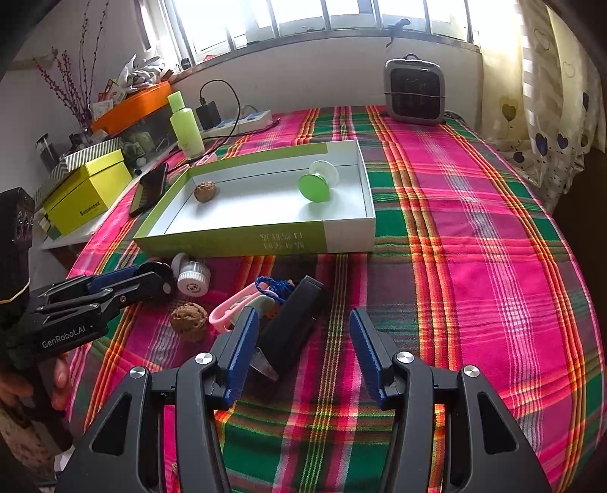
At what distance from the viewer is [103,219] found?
36.7 cm

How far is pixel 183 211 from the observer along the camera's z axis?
27.9 cm

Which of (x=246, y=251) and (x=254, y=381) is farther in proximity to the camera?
(x=246, y=251)

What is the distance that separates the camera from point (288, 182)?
270 millimetres

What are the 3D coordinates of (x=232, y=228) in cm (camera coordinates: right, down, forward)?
(-5.4, -2.0, 17.8)

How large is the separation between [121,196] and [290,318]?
0.546m

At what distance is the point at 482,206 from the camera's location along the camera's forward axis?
0.188 meters

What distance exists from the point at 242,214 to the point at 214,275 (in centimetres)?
8.0

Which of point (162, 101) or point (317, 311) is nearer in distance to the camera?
point (317, 311)

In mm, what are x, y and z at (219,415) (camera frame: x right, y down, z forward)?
(-53, 104, 117)

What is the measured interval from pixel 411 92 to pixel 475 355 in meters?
0.422

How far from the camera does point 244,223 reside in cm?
23.5

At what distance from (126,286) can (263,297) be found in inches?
4.10

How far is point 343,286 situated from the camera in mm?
167

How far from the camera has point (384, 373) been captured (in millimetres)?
70

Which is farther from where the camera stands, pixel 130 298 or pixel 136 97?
pixel 136 97

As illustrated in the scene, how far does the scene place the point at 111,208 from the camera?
39.3cm
